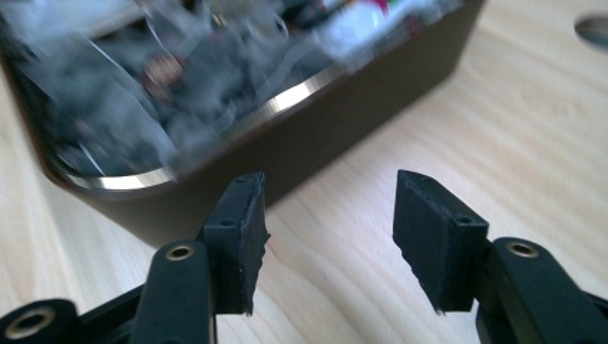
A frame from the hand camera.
- Which is closest to the camera between the spot at pixel column 349, row 172 and the spot at pixel column 482, row 58?
= spot at pixel column 349, row 172
- Which is closer to the camera if you compare the spot at pixel column 442, row 69 and the spot at pixel column 266, row 23?
= spot at pixel column 266, row 23
- Say the depth of the spot at pixel column 32, row 63. In mm, please.
= 154
